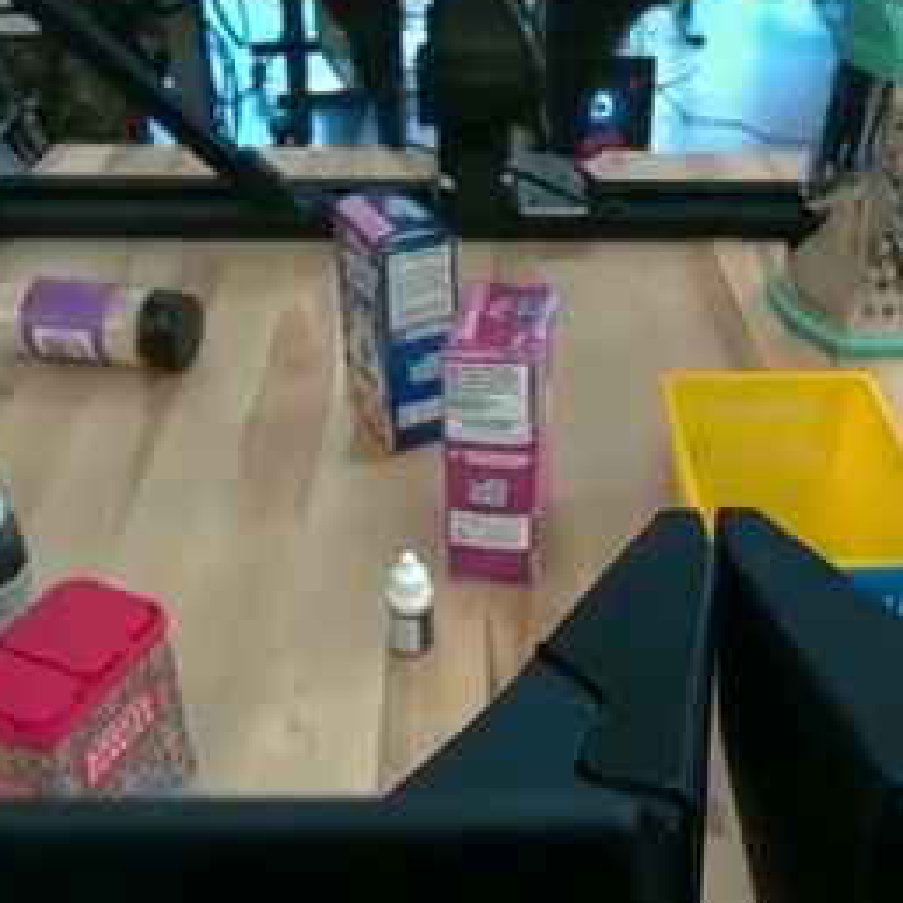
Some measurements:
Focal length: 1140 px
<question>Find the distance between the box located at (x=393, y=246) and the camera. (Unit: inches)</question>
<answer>The box located at (x=393, y=246) sits about 22.0 in away.</answer>
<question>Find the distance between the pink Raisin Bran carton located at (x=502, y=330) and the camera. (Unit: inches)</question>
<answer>The pink Raisin Bran carton located at (x=502, y=330) sits about 19.1 in away.</answer>
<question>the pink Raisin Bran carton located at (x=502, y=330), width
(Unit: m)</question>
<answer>roughly 0.042 m</answer>
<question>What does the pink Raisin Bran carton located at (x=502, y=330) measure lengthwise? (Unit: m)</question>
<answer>I'd put the pink Raisin Bran carton located at (x=502, y=330) at 0.134 m.</answer>
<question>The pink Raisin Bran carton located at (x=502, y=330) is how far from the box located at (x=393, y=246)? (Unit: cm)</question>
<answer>Just about 10.5 cm.</answer>
